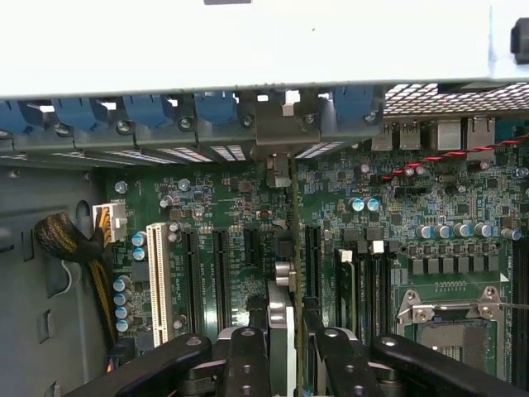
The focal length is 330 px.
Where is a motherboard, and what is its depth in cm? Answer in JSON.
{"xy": [405, 251], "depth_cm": 22.1}
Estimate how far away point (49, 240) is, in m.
0.146
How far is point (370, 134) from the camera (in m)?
0.109
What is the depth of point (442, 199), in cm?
21.9
